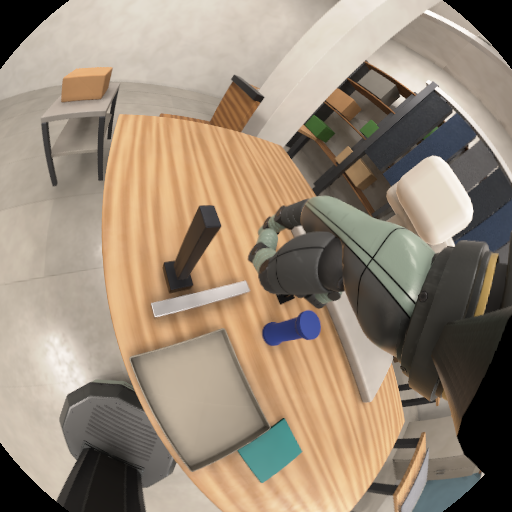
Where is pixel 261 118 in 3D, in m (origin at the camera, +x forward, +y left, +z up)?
(1.134, -0.040, 0.995)

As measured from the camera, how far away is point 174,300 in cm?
33.1

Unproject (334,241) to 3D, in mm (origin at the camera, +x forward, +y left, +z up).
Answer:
(90, -40, 7)

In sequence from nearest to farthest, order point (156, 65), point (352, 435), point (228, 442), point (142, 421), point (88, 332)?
point (228, 442) < point (352, 435) < point (142, 421) < point (88, 332) < point (156, 65)

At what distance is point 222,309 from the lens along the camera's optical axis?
0.41 m

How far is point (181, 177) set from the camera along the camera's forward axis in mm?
515

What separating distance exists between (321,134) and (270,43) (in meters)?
2.31

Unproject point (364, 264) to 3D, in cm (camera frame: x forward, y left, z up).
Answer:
(6.8, -4.3, -0.3)

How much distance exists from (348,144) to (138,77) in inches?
162.32

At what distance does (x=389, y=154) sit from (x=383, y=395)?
234.3 centimetres

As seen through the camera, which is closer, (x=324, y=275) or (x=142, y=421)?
(x=324, y=275)

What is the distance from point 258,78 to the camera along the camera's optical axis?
283.2 cm

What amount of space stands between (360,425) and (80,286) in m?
1.48

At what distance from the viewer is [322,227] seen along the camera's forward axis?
10.6cm

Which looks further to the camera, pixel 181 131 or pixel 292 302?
pixel 181 131

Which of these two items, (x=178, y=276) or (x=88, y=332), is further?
(x=88, y=332)

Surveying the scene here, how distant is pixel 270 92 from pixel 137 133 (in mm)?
1046

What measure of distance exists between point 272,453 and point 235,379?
0.735ft

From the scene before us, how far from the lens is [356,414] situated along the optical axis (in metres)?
0.44

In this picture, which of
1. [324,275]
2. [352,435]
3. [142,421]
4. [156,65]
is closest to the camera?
[324,275]

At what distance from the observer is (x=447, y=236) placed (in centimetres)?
31.1

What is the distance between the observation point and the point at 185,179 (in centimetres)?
52.0

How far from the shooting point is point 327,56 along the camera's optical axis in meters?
0.65
